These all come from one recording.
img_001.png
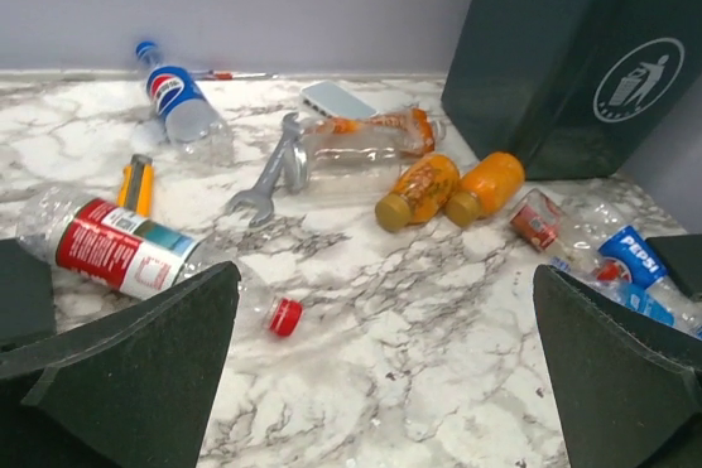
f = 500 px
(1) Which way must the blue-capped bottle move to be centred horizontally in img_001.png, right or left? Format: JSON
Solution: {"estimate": "right"}
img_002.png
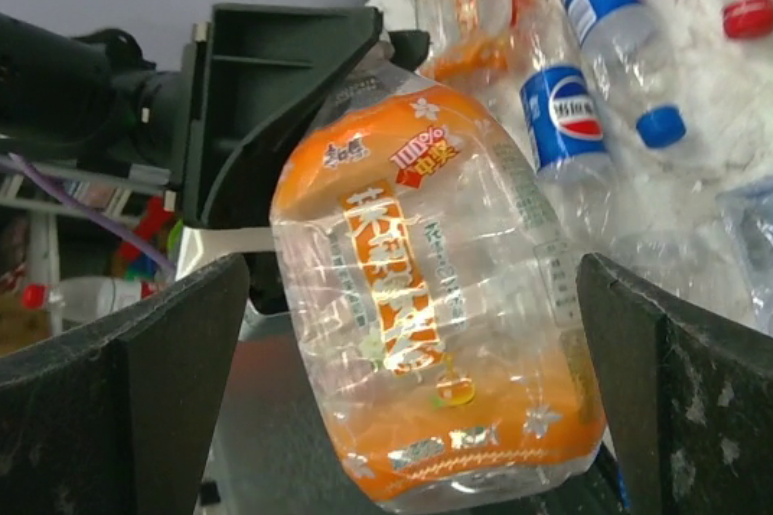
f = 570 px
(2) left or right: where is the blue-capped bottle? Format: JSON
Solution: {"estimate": "right"}
